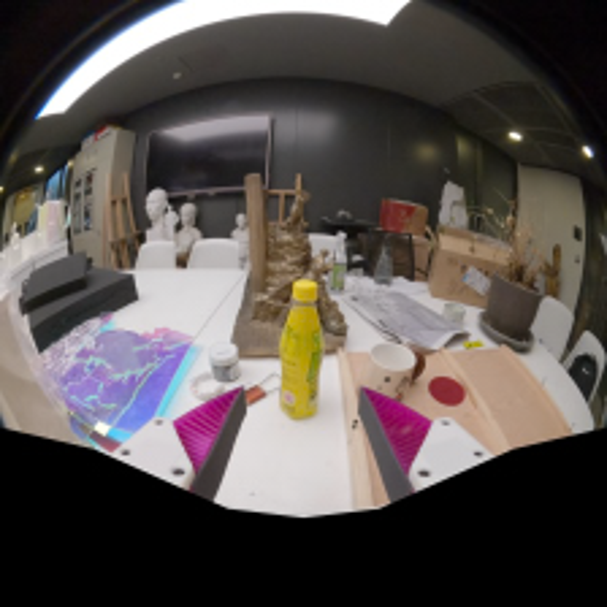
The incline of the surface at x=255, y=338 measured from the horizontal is 1 degree.
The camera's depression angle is 24 degrees.
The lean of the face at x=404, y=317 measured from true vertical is 85 degrees.
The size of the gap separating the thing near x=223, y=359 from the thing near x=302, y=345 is 12 cm.
